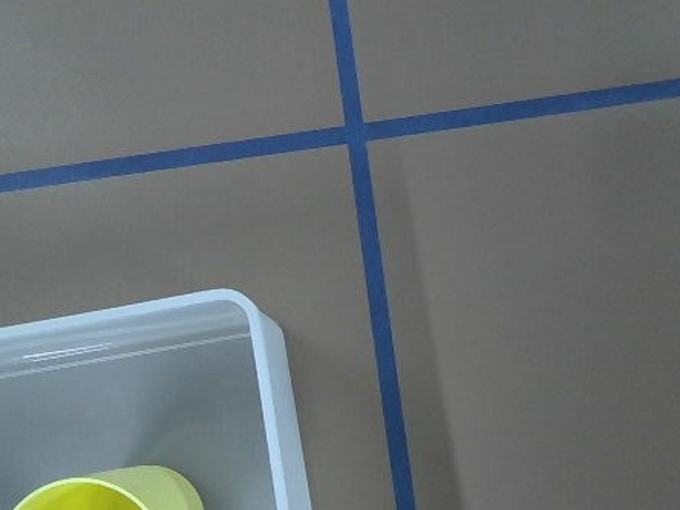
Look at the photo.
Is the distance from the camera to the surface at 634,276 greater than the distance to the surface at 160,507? yes
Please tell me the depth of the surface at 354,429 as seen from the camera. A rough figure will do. 367 mm
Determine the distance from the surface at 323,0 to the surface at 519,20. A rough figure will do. 105 mm
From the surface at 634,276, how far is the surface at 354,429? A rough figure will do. 164 mm
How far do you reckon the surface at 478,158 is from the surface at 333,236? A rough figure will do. 87 mm
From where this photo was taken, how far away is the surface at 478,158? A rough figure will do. 374 mm
